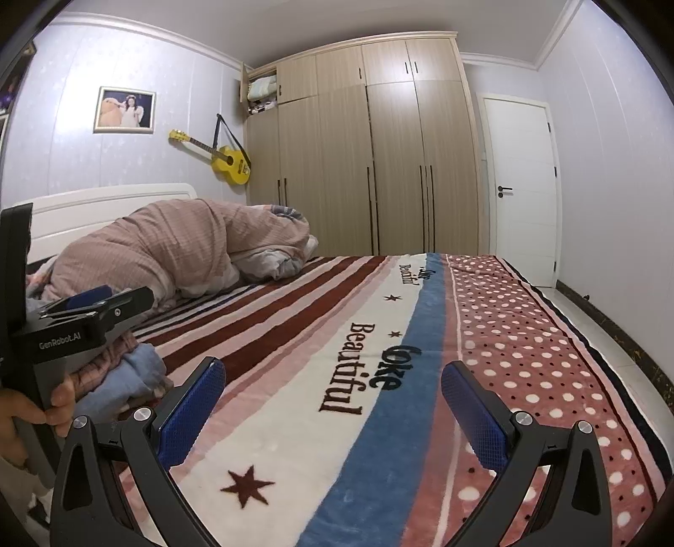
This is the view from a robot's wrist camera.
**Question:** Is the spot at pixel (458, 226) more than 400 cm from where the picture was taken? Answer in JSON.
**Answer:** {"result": false}

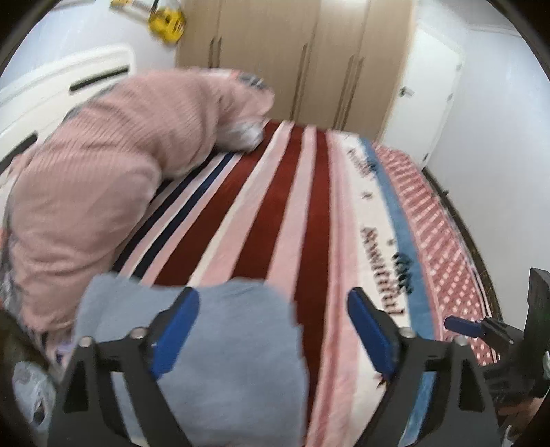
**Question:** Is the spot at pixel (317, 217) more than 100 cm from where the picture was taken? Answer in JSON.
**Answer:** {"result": false}

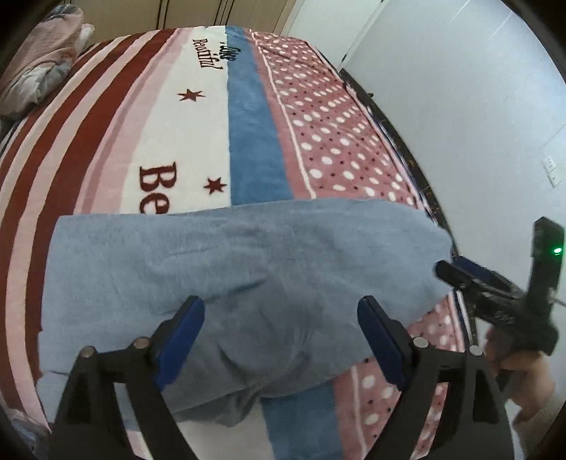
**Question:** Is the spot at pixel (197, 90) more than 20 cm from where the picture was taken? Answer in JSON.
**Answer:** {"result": true}

